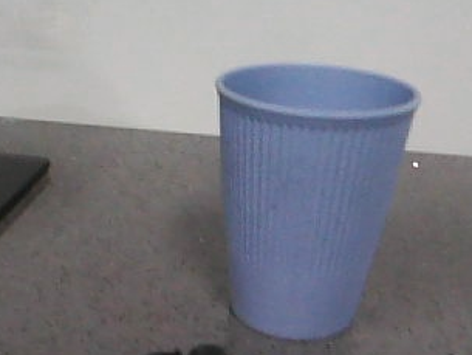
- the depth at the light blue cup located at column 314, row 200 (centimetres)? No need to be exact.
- 29 cm from the camera.
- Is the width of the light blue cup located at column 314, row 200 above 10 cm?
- no
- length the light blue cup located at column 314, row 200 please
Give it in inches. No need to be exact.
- Around 5 in, longest side.
